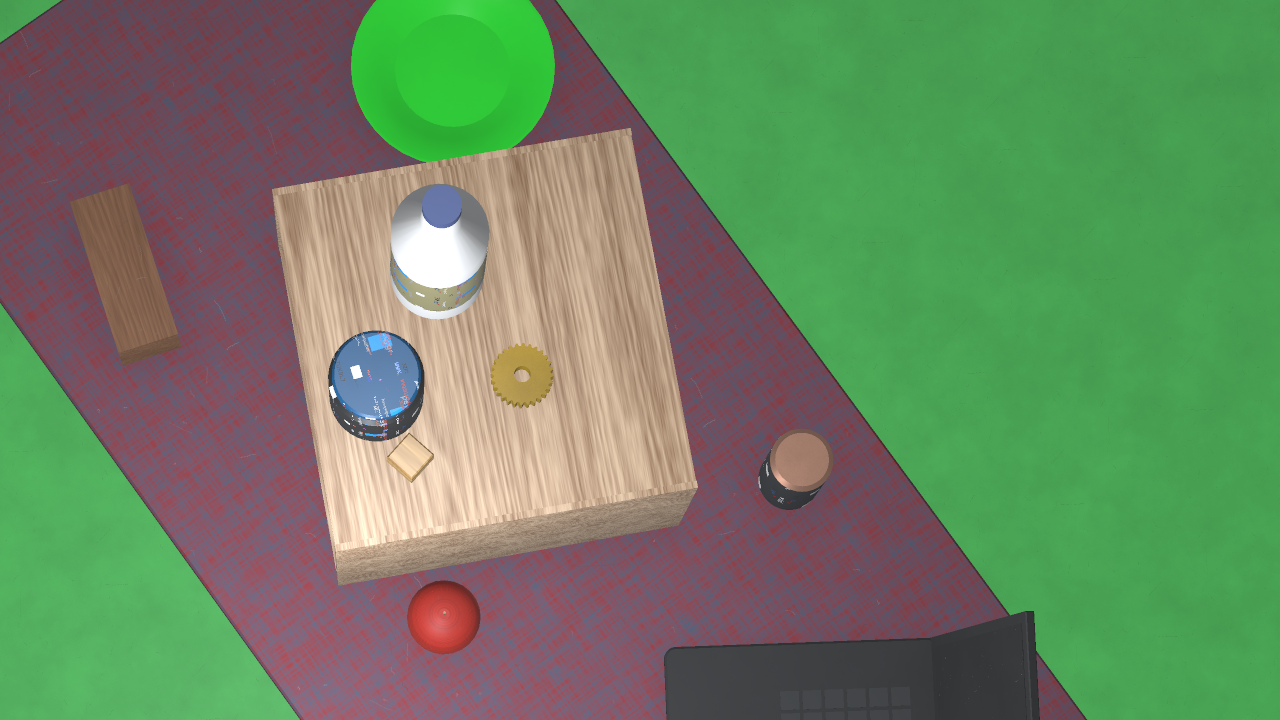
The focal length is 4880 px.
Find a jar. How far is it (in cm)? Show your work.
Position in the image: (376, 385)
Endpoints: (329, 385), (423, 385)
Apparent span = 423 - 329 = 94 px
True span ≈ 7.3 cm
Depth = focal length * true span / apparent span = 4880 * 7.3 / 94 = 379.0 cm
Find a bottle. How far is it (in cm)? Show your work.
Position in the image: (438, 251)
Endpoints: (390, 251), (486, 251)
Apparent span = 486 - 390 = 96 px
True span ≈ 7.4 cm
Depth = focal length * true span / apparent span = 4880 * 7.4 / 96 = 376.2 cm
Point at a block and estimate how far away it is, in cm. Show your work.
Position in the image: (125, 274)
Endpoints: (99, 192), (152, 356)
Apparent span = sqrt((152 - 99)^2 + (356 - 192)^2) = 172 px
True span ≈ 14.7 cm
Depth = focal length * true span / apparent span = 4880 * 14.7 / 172 = 417.1 cm
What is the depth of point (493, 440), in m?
3.93
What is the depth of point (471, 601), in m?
4.12
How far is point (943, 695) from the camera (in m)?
4.14
